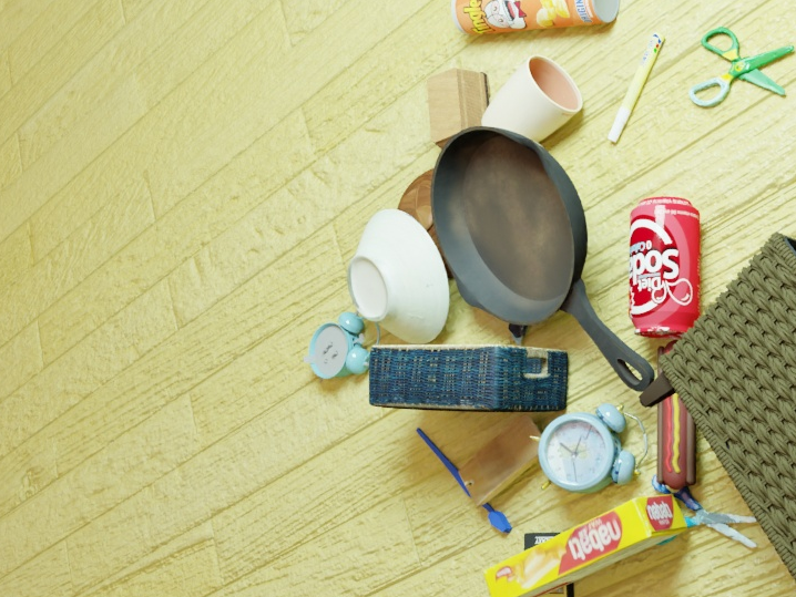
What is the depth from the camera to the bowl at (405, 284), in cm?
126.1
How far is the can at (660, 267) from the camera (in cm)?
107.7
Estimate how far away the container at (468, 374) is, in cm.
115.3
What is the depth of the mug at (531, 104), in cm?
122.4
